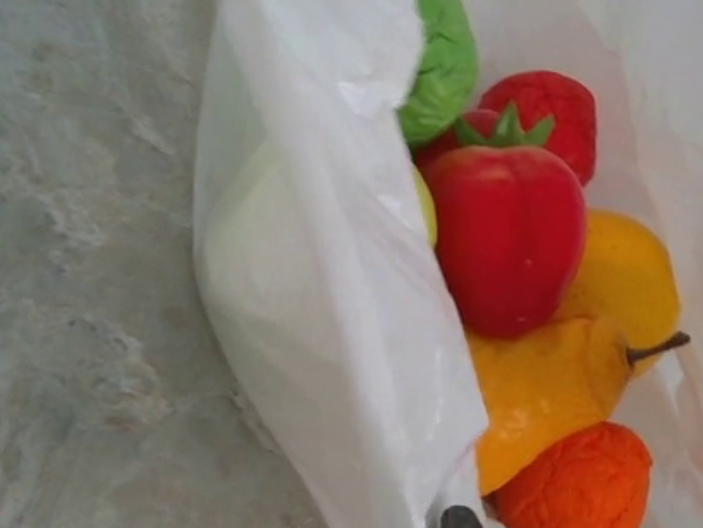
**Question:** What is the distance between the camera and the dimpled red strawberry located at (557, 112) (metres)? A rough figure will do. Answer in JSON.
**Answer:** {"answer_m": 0.30}

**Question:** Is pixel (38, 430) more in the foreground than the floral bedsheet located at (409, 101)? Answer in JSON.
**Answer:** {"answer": null}

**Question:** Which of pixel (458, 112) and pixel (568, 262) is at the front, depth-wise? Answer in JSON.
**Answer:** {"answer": "pixel (568, 262)"}

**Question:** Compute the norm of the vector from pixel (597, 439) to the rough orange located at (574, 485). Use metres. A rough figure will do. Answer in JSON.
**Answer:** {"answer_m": 0.02}

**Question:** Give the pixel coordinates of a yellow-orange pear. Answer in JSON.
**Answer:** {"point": [540, 392]}

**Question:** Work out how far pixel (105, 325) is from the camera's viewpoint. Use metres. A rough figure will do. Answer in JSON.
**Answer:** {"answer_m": 0.19}

